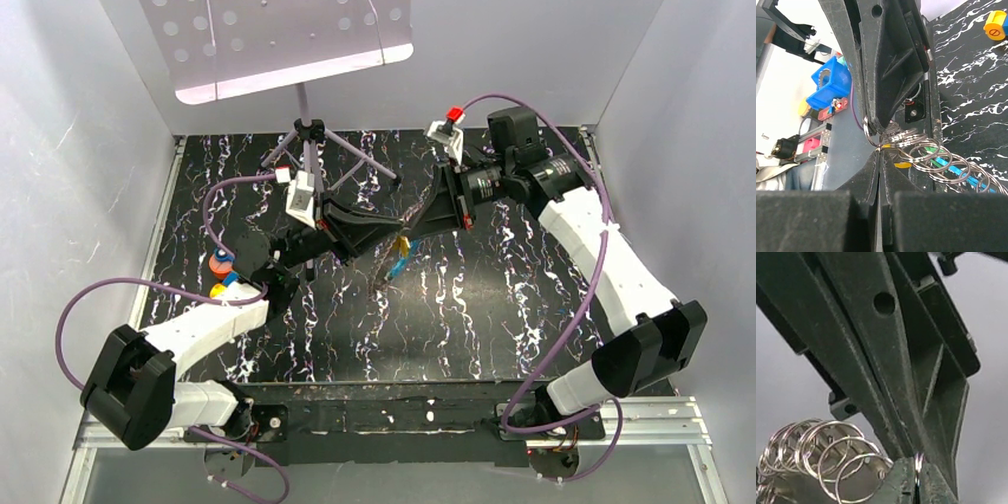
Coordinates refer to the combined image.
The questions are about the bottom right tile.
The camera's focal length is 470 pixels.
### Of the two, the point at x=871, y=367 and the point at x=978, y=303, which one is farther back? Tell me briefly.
The point at x=978, y=303.

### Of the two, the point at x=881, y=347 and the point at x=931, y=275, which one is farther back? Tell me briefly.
The point at x=931, y=275.

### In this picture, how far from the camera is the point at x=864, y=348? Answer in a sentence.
It's roughly 0.179 m from the lens.

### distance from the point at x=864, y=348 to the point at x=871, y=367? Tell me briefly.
Just about 0.008 m.

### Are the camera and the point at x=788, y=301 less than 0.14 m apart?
Nope

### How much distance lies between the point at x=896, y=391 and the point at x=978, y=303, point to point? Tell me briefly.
Around 0.541 m, point to point.

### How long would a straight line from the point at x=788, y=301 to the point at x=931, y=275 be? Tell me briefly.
Just about 0.065 m.

